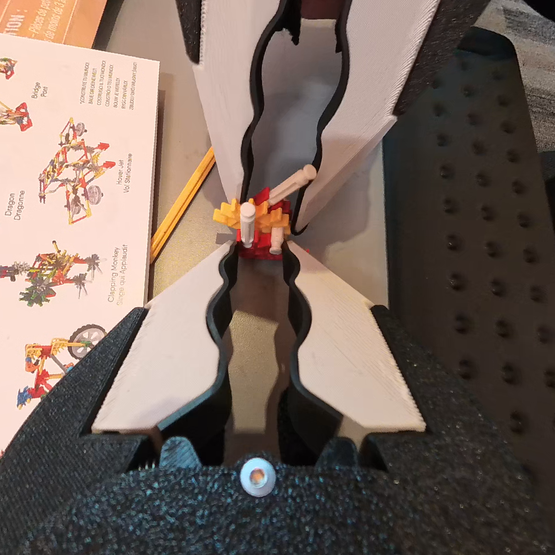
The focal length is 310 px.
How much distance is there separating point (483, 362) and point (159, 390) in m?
0.152

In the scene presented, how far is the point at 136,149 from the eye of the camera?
0.495 ft

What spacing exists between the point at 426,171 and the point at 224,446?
0.178m

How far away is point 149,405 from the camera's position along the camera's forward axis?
0.215 feet

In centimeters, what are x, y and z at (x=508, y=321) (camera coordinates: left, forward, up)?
(-11.6, 16.2, -2.3)

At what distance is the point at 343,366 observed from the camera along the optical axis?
7.6cm

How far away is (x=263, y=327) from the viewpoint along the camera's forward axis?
0.156 meters

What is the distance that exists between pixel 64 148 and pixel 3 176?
2.8 cm

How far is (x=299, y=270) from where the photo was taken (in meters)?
0.113

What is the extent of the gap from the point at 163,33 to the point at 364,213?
168 millimetres

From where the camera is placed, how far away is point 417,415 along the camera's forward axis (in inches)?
2.60

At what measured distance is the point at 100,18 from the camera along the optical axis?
0.563ft

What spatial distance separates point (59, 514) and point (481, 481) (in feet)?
0.228

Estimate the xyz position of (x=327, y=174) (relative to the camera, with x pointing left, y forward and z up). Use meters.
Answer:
(-0.020, 0.126, 0.041)

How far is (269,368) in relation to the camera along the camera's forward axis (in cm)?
15.1

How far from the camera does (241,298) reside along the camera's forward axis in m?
0.157

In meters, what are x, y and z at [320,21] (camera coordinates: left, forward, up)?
(-0.030, 0.222, 0.180)
